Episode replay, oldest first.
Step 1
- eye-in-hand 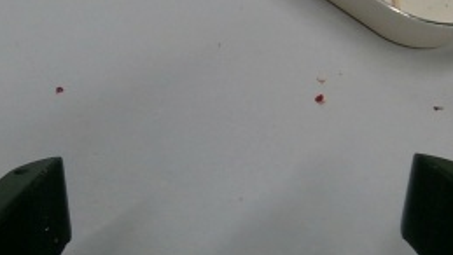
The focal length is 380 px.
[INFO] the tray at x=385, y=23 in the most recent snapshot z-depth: 6.7 in
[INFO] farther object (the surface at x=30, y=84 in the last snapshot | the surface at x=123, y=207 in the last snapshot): the surface at x=30, y=84 in the last snapshot
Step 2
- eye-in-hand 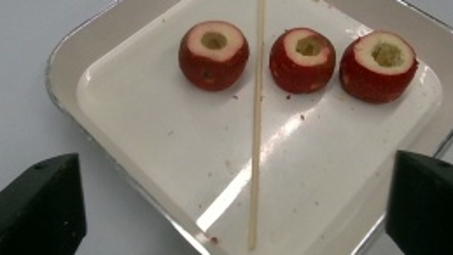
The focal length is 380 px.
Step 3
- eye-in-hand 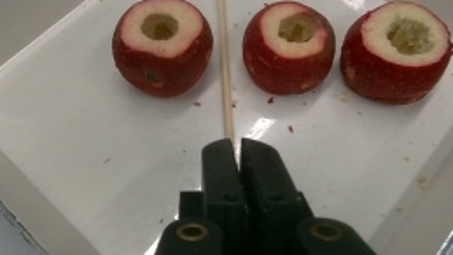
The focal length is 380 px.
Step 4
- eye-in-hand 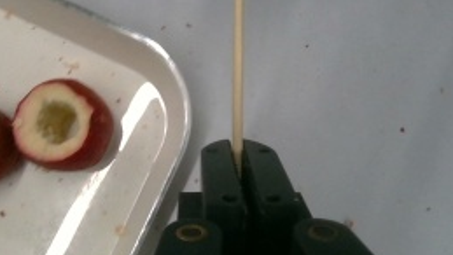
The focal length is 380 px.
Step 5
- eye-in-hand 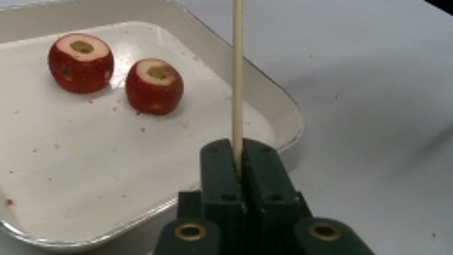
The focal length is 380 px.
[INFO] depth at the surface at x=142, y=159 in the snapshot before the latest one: 5.3 in
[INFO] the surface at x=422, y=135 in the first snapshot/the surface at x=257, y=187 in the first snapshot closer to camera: the surface at x=257, y=187 in the first snapshot
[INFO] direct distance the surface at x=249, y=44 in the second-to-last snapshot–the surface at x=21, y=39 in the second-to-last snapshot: 3.3 in
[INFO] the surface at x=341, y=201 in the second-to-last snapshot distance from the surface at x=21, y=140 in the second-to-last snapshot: 4.4 in
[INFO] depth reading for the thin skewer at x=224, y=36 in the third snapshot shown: 5.5 in
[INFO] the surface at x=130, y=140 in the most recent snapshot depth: 6.9 in
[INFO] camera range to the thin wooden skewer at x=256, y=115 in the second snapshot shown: 6.7 in
